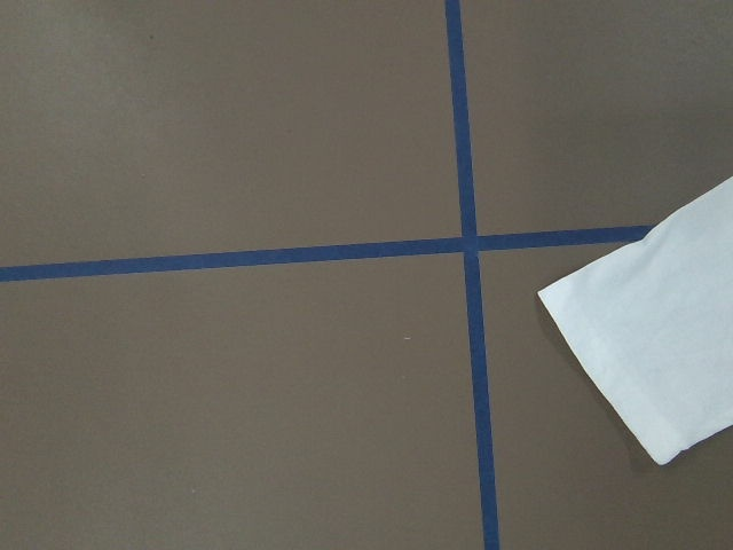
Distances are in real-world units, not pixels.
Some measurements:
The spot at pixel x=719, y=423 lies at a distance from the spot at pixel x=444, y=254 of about 20.1 centimetres.
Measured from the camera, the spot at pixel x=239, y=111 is 35.5 centimetres away.
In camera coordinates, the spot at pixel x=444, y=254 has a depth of 34.6 centimetres.
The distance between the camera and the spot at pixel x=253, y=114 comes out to 35.5 centimetres.
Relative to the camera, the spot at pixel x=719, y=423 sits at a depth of 33.3 centimetres.
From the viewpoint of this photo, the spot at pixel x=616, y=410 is 33.5 centimetres away.
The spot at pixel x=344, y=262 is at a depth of 34.8 centimetres.
